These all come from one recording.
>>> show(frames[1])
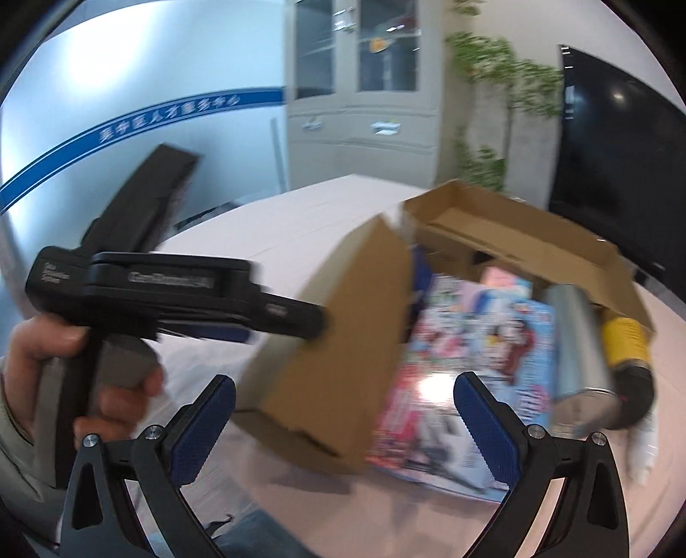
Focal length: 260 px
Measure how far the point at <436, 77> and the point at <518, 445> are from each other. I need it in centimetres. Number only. 112.6
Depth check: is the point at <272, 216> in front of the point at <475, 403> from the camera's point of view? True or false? False.
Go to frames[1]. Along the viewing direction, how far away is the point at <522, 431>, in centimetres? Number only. 6.1
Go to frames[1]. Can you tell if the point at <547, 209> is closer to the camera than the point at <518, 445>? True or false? False.
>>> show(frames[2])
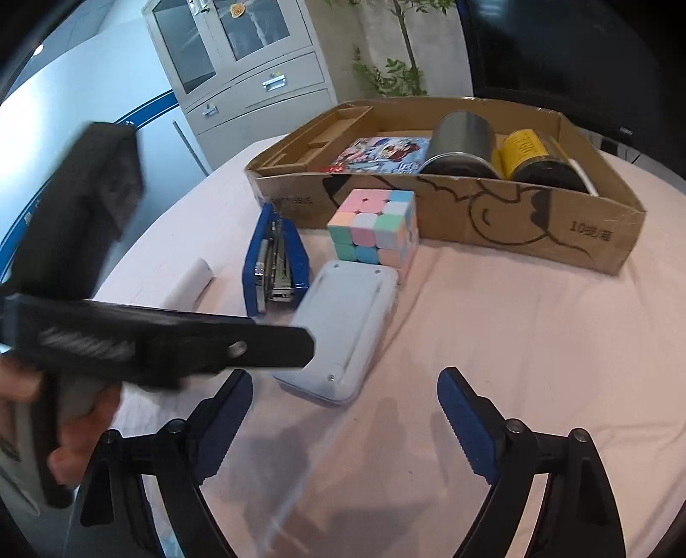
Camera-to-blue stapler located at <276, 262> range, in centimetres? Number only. 21.1
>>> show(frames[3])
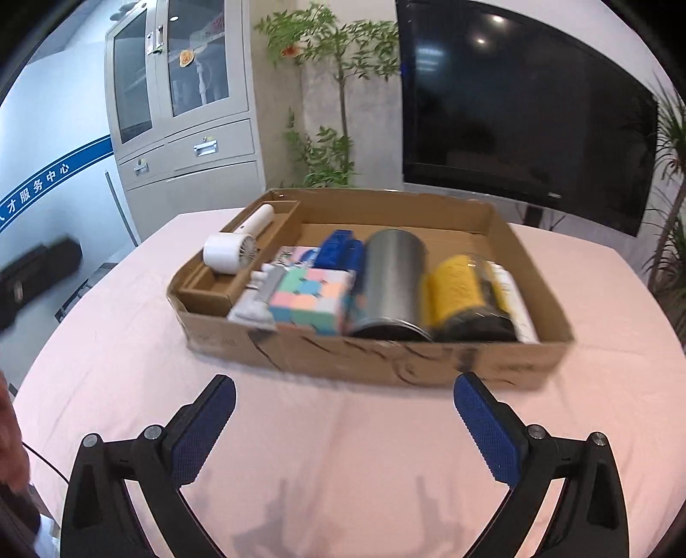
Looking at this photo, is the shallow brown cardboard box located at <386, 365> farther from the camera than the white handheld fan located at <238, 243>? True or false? False.
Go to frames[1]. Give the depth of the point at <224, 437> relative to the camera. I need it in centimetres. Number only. 23.7
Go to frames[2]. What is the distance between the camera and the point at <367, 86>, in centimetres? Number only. 82.4
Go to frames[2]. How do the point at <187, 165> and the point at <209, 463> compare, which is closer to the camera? point at <209, 463>
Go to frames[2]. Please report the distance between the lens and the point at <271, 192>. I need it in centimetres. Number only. 26.0
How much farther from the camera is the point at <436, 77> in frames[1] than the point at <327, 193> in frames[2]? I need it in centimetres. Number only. 47.9
